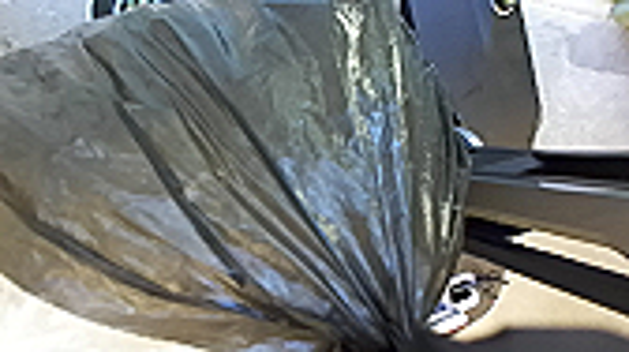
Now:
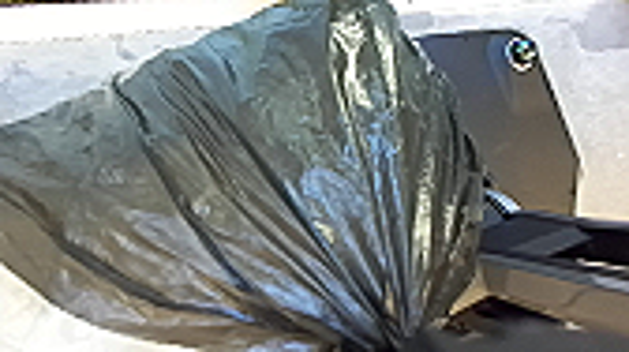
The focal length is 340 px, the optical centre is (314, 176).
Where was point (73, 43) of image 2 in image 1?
out of view
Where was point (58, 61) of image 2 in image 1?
out of view
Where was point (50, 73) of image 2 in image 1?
out of view
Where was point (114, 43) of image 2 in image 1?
out of view
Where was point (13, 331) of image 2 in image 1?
out of view
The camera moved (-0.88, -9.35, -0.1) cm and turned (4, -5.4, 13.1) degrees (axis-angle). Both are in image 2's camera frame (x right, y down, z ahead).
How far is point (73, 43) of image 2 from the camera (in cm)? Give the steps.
Match in image 1: out of view, so can't triangulate
Depth ≈ 65.9 cm
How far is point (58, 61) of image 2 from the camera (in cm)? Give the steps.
Match in image 1: out of view, so can't triangulate
Depth ≈ 64.7 cm
